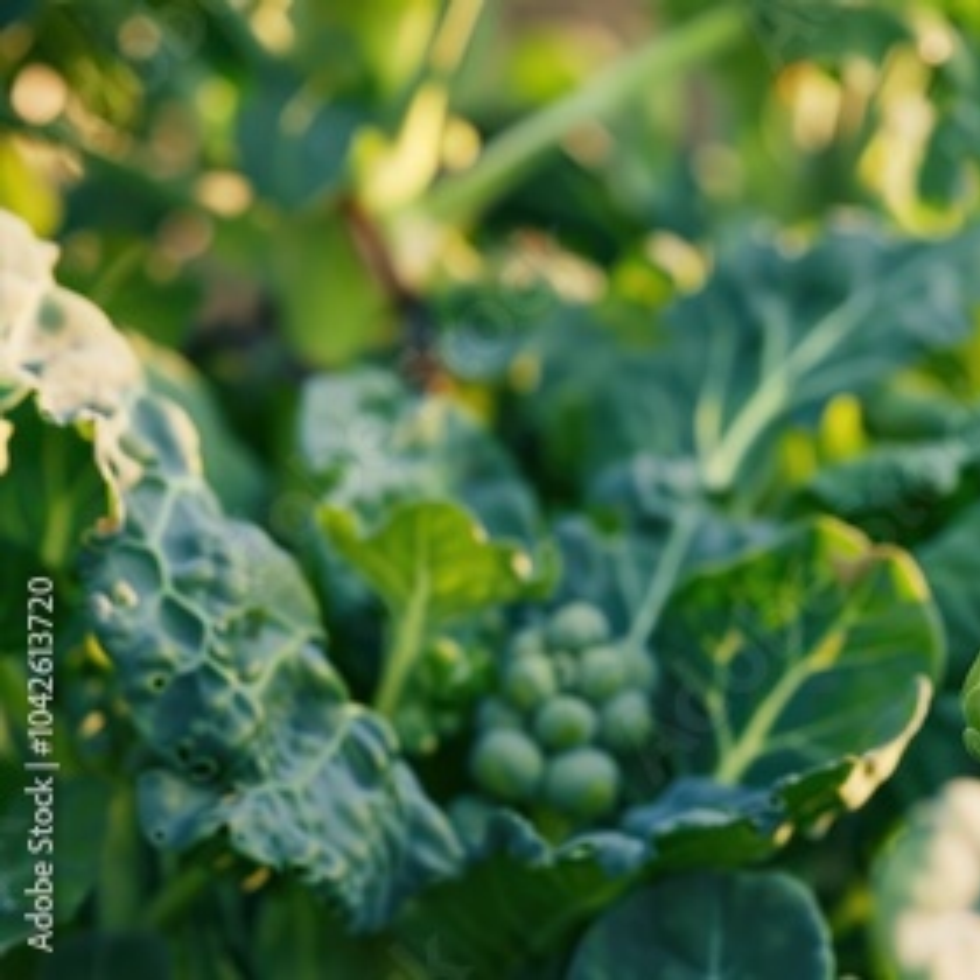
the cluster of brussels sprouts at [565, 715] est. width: 5 cm
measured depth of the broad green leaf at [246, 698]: 68 cm
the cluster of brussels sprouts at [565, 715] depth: 73 cm
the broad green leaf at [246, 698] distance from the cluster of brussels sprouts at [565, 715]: 8 cm
